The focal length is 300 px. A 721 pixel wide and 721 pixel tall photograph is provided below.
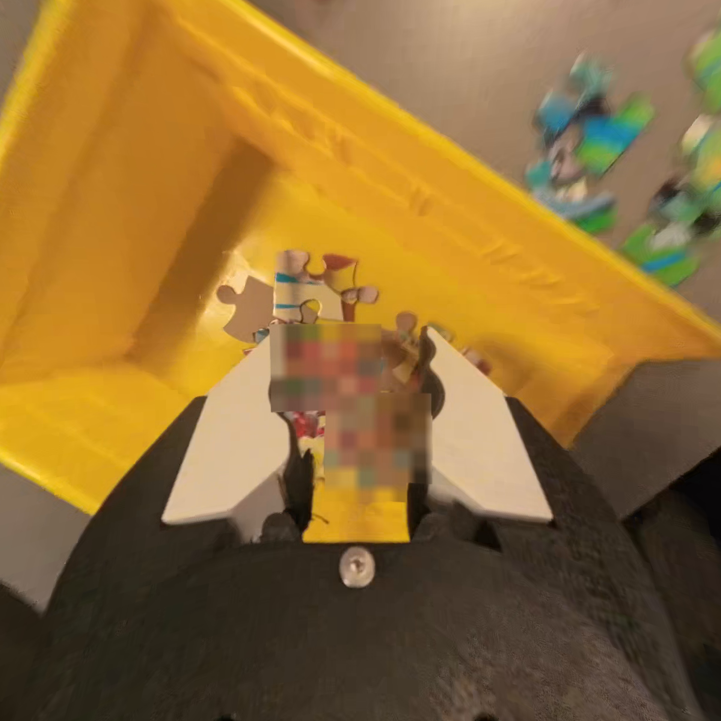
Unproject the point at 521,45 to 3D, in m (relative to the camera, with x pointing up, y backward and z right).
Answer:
(0.197, -0.189, 0.100)

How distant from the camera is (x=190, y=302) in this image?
0.727 feet

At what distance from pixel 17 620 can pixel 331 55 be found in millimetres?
2016

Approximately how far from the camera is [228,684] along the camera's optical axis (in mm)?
39

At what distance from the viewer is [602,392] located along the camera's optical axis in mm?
171

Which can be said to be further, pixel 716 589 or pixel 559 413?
pixel 716 589

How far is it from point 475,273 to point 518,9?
6.51 inches

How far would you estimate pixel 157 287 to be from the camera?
0.22m

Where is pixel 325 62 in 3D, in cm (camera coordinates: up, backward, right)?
(10.5, -10.6, -1.2)

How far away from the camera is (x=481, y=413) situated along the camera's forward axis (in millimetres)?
86

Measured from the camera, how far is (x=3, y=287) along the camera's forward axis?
13.9 cm

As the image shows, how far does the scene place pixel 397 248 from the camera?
0.689 ft

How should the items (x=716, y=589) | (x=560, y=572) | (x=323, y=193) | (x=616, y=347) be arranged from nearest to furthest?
(x=560, y=572)
(x=616, y=347)
(x=323, y=193)
(x=716, y=589)

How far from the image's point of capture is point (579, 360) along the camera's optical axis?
7.50 inches

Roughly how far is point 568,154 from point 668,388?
17.7 cm

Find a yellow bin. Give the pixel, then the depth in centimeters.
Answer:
[117,195], 15.8 centimeters

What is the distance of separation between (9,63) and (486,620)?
38.4cm

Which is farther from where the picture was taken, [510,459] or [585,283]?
[585,283]
